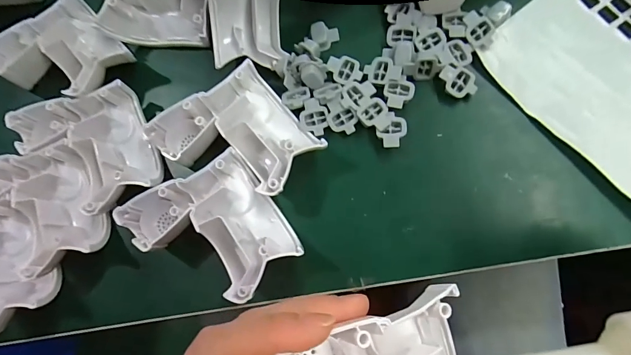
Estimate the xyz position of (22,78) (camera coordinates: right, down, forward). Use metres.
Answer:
(-0.247, -0.084, 0.301)

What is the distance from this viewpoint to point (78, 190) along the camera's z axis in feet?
0.914

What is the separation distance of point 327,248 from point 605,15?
0.261 meters

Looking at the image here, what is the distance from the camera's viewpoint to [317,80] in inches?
10.56

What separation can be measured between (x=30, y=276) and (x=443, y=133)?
30.9 centimetres

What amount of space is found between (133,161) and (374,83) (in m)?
0.195

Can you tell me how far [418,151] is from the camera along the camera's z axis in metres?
0.265

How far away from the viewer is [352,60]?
0.272 meters

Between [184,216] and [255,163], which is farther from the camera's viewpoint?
[255,163]

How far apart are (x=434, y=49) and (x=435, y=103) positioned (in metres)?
0.040

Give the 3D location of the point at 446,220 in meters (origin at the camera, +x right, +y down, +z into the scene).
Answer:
(0.094, 0.031, 0.257)

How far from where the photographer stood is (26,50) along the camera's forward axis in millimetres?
289

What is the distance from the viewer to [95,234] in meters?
0.271

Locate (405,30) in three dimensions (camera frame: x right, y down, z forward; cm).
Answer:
(6.8, -11.1, 26.9)

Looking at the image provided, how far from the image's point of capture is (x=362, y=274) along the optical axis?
9.78 inches

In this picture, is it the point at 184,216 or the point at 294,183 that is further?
the point at 294,183

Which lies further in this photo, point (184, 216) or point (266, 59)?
point (266, 59)

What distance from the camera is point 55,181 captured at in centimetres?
27.5

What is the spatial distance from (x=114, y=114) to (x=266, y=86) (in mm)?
122

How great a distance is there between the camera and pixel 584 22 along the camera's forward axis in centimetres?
26.2

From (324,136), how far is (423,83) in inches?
3.28
